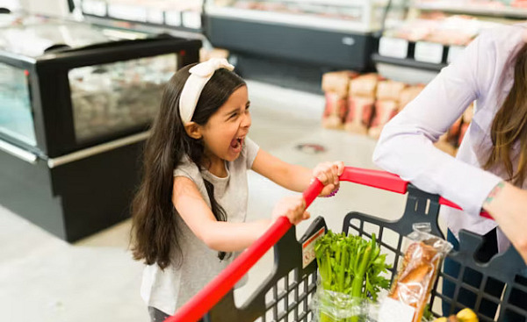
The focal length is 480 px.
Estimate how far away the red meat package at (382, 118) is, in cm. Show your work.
Opposite edges: (386, 99), (376, 139)
Physical size ≈ 37.5 cm
Size in pixels = √((386 − 376)² + (139 − 99)²) = 41 px
Depth = focal length × physical size / size in pixels = 480 × 37.5 / 41 = 439.0 cm
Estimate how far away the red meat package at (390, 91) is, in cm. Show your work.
Opposite edges: (377, 86), (405, 86)
Physical size ≈ 26.5 cm
Size in pixels = 405 − 377 = 28 px
Depth = focal length × physical size / size in pixels = 480 × 26.5 / 28 = 454.3 cm
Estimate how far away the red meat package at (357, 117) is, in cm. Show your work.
Opposite edges: (362, 96), (356, 133)
Physical size ≈ 35.8 cm
Size in pixels = √((362 − 356)² + (133 − 96)²) = 37 px
Depth = focal length × physical size / size in pixels = 480 × 35.8 / 37 = 464.4 cm
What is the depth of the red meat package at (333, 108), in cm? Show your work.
Opposite edges: (336, 93), (332, 128)
Physical size ≈ 35.4 cm
Size in pixels = √((336 − 332)² + (128 − 93)²) = 35 px
Depth = focal length × physical size / size in pixels = 480 × 35.4 / 35 = 485.5 cm
